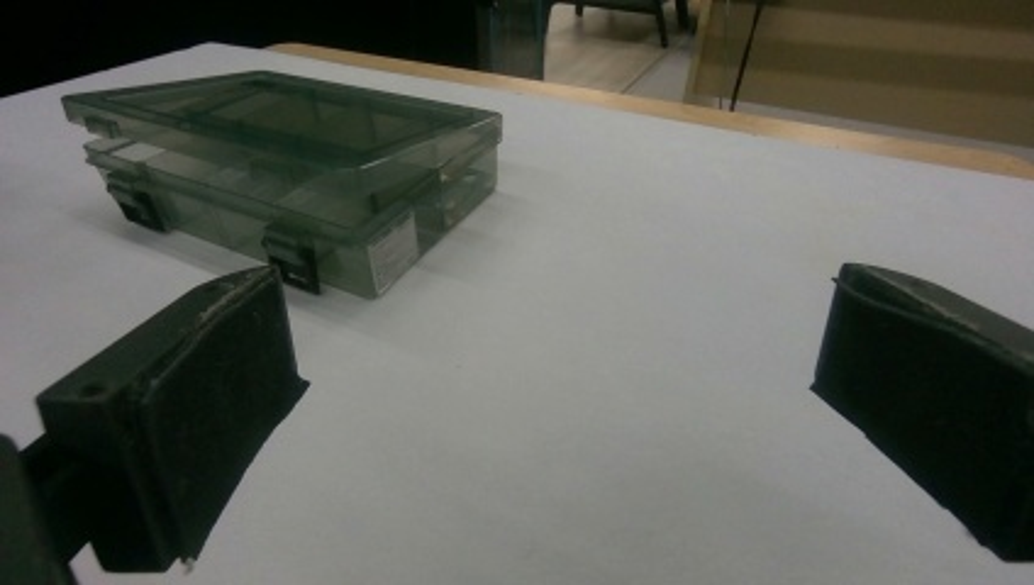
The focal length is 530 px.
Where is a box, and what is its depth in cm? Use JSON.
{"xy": [318, 174], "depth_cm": 26.0}
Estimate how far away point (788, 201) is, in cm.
32.7
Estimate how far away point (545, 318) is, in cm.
24.5
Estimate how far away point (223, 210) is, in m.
0.260
